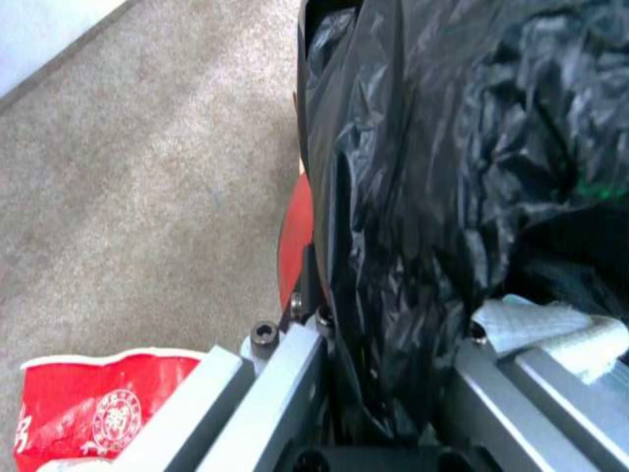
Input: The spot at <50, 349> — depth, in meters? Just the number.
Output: 0.316
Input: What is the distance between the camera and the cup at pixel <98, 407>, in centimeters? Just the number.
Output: 29.1
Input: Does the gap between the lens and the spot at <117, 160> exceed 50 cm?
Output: No.
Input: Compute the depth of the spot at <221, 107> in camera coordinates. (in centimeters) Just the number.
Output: 48.6
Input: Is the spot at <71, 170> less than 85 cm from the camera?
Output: Yes.
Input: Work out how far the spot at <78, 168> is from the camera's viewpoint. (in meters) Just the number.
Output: 0.383
